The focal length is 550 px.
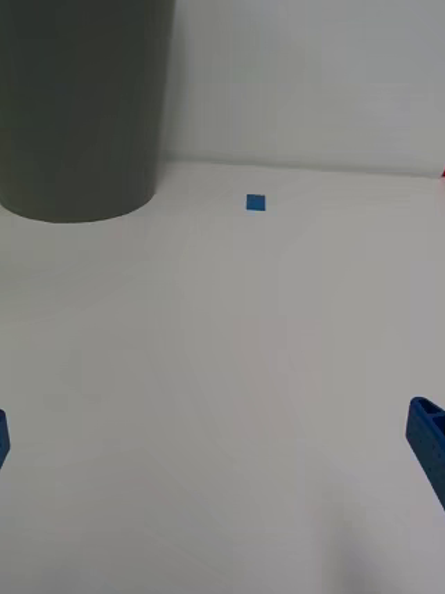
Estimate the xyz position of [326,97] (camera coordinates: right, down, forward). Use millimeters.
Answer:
(112, -216, 581)

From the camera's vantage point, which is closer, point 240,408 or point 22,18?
point 240,408

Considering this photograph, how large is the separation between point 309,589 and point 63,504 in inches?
4.58

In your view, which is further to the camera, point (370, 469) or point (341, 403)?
point (341, 403)

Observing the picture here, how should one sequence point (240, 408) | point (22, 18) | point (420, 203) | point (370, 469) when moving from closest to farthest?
point (370, 469) < point (240, 408) < point (22, 18) < point (420, 203)

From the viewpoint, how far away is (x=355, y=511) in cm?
25.8

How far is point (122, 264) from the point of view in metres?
0.434

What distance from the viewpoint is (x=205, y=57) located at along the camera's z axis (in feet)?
1.861

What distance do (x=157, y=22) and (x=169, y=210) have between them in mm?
172

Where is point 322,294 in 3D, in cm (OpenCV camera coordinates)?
(7.4, -0.2, 40.9)

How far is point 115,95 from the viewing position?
1.384 feet

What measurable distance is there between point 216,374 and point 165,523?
10.4 centimetres

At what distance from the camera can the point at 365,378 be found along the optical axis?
0.335 meters

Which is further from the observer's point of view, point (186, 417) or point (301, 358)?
point (301, 358)

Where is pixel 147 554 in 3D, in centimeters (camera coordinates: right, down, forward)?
(-3.2, 11.1, 23.9)

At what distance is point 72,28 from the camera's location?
378 mm

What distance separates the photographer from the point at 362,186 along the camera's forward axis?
59.0 centimetres

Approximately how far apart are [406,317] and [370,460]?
5.46 inches

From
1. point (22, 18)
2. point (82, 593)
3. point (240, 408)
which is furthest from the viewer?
point (22, 18)

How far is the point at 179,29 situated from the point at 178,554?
49.8 cm

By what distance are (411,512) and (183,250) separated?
27.2cm

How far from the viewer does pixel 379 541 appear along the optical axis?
24.5cm

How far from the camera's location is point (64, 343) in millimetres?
353
